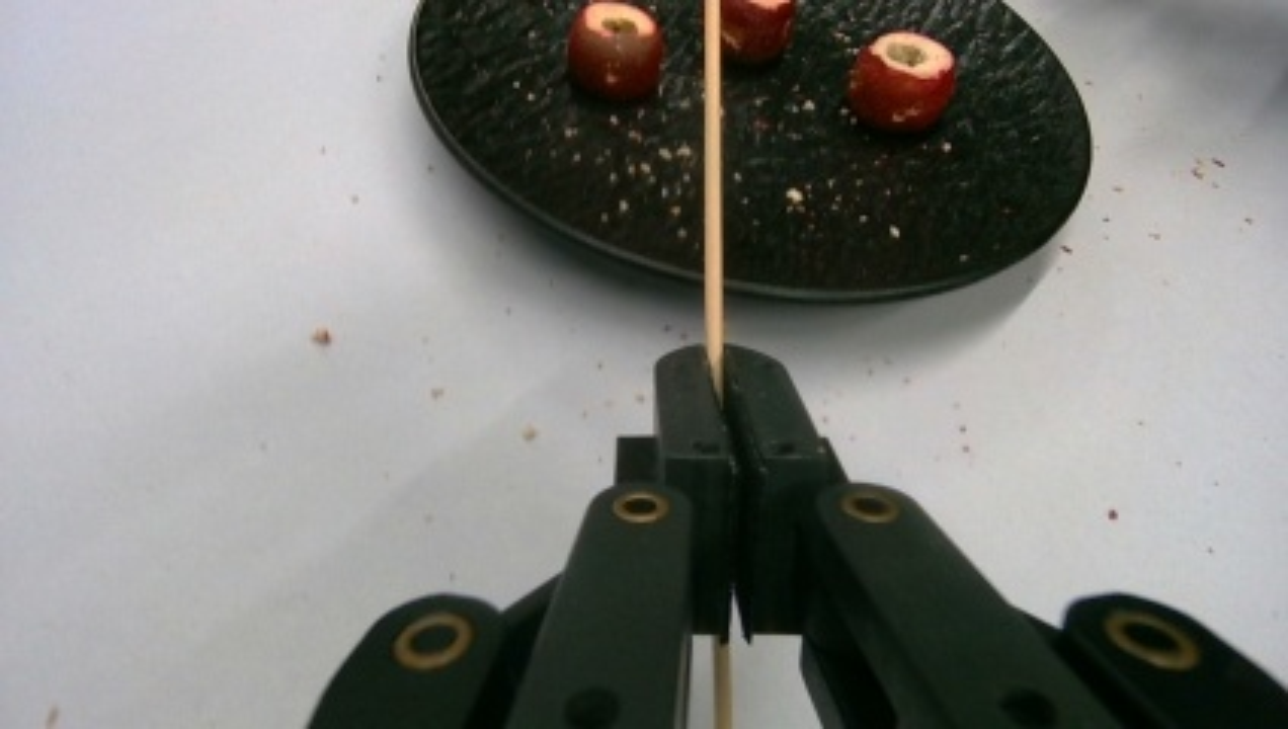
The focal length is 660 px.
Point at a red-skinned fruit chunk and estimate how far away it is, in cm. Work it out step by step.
Pixel: (615, 34)
Edges: (569, 50), (663, 50)
Span in pixels = 663 - 569 = 94 px
True span ≈ 2.8 cm
Depth = focal length * true span / span in pixels = 660 * 2.8 / 94 = 19.7 cm
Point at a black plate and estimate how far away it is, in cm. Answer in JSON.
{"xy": [928, 208], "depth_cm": 18.5}
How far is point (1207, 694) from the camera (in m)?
0.051
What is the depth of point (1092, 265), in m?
0.198
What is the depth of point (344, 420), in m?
0.146
